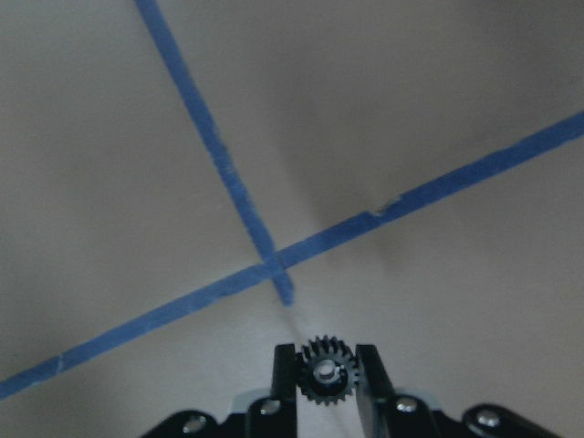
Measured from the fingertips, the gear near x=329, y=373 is 11 millimetres away.
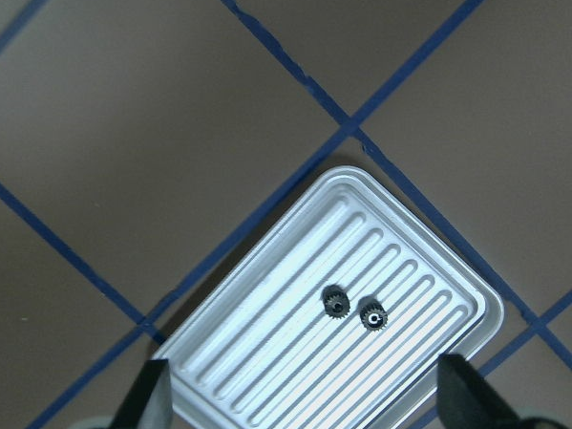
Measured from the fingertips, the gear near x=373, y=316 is 229 millimetres away.
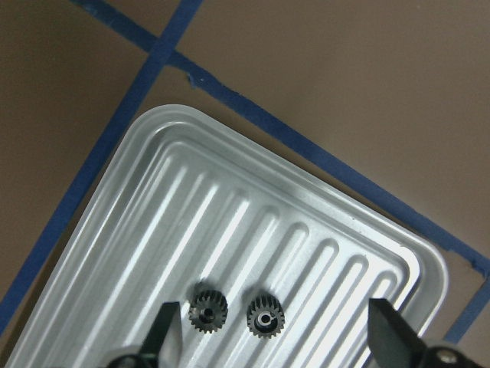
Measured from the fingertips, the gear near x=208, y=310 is 57 millimetres away.
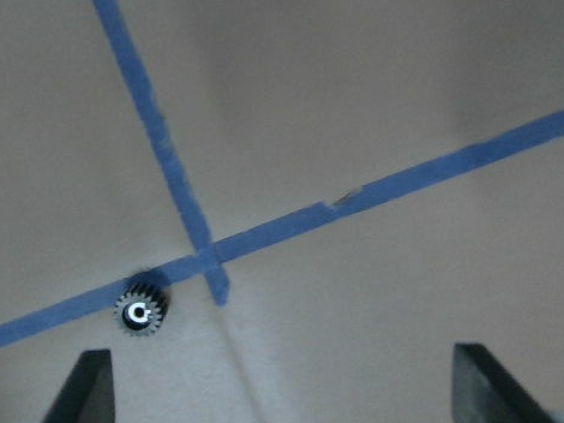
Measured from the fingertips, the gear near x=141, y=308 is 130 millimetres away.
